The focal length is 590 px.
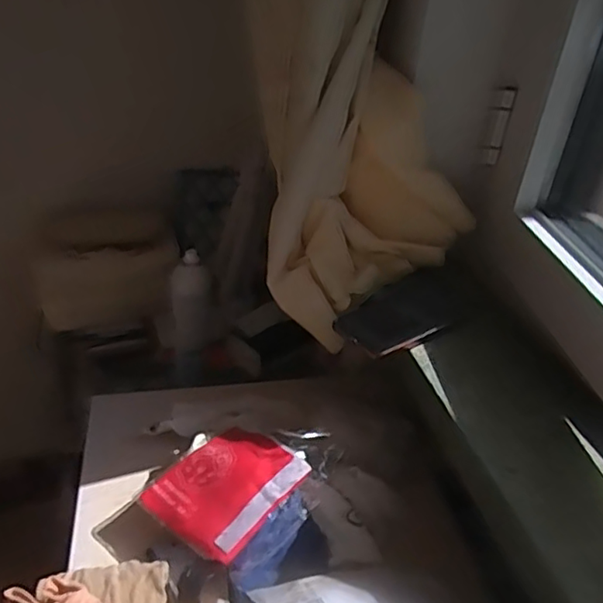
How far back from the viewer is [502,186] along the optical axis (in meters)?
0.72

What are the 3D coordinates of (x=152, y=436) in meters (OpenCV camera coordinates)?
(-0.174, 0.158, 0.691)

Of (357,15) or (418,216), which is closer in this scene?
(357,15)

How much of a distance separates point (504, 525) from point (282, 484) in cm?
21.5

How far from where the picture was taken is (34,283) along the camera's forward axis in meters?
1.00

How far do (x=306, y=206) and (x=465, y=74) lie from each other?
233 mm

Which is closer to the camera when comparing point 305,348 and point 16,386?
point 305,348

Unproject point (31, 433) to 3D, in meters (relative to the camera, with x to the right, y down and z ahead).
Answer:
(-0.606, 0.297, 1.330)

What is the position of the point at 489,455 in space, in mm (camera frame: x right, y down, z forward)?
(162, 133, 512)

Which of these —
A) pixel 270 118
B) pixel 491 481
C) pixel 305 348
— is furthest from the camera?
pixel 305 348

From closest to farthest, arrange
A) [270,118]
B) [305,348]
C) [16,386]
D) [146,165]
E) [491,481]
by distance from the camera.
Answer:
[491,481], [270,118], [305,348], [146,165], [16,386]

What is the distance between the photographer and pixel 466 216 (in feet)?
2.39

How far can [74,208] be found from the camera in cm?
105.4

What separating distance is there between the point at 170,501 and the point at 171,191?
26.32 inches

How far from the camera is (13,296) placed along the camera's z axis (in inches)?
40.23

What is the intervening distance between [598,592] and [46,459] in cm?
129.8

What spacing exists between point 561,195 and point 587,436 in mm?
282

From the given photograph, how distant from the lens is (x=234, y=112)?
1031 mm

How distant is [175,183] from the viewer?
110.0 centimetres

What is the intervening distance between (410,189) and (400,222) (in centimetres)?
3.9

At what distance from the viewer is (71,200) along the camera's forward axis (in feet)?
3.40

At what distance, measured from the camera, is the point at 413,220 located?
27.85 inches

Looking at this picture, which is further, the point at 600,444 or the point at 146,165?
the point at 146,165
